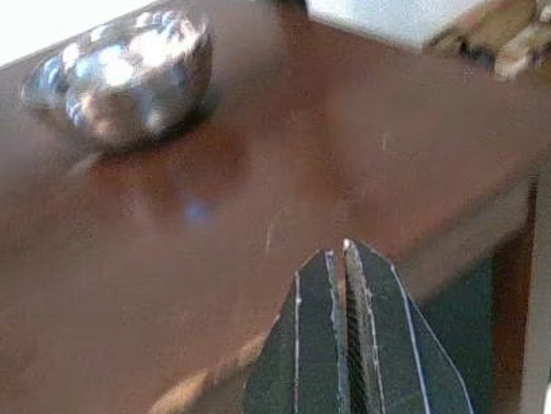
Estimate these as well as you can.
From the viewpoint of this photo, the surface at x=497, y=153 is 32.8 centimeters away.
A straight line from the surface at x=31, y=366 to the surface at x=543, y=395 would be 45.0 centimeters long.
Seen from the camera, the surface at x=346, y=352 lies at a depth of 8.1 centimeters.
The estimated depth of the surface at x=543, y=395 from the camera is 51.0 centimeters.
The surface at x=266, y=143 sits 39.8 centimeters from the camera.
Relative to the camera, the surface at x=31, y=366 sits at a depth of 28.7 centimeters.
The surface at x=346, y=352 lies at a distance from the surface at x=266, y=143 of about 32.4 centimeters.
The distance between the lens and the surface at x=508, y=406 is 52.0 centimeters.
